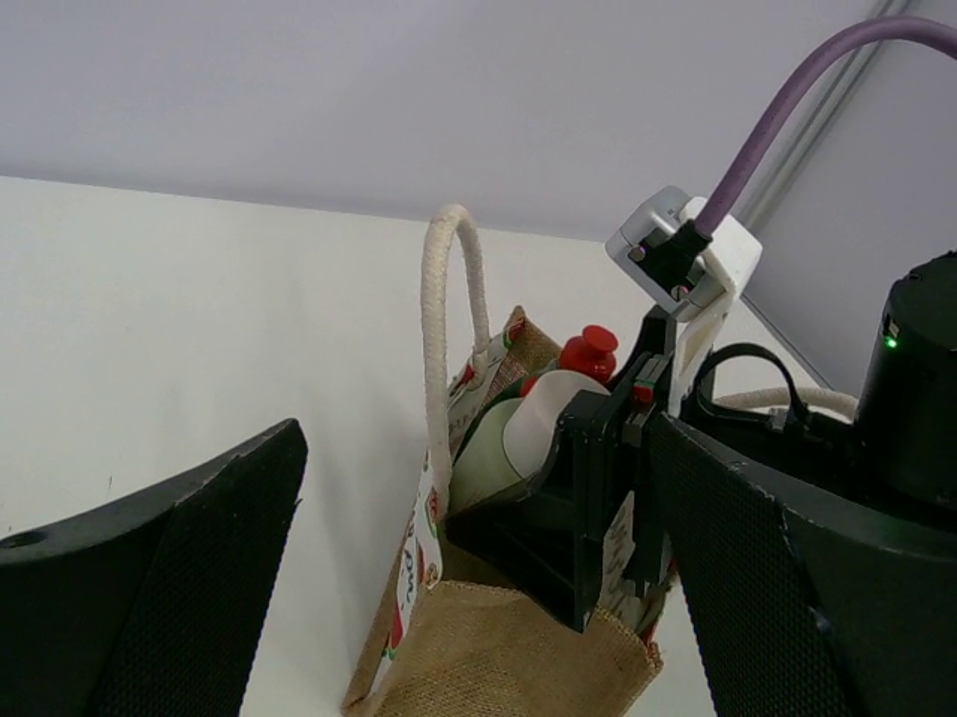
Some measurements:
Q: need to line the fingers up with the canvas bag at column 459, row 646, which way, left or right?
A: Left
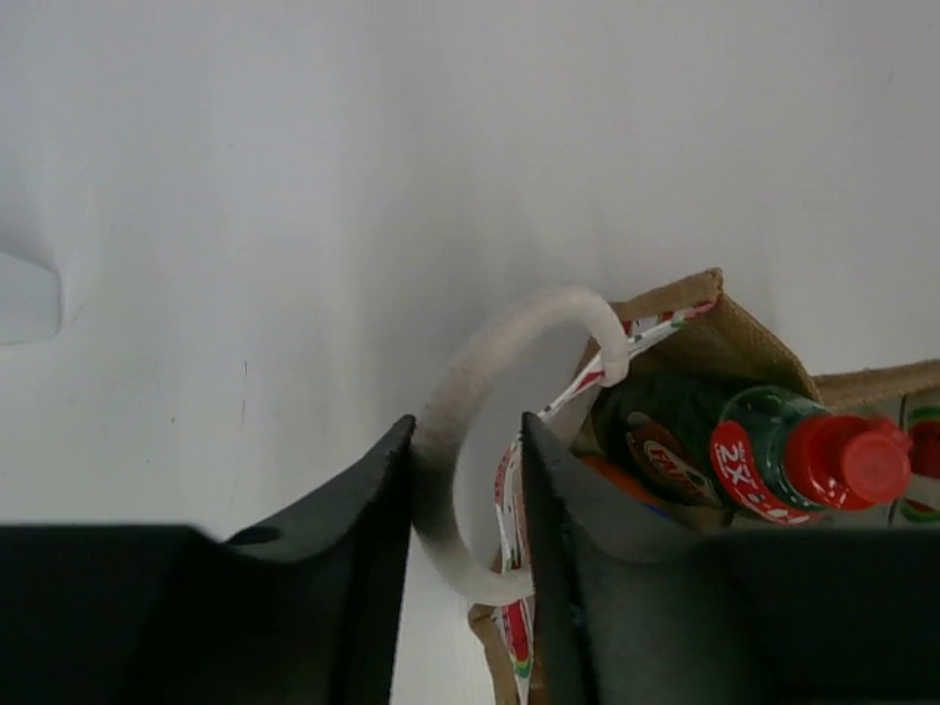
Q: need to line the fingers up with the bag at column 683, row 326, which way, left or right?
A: Right
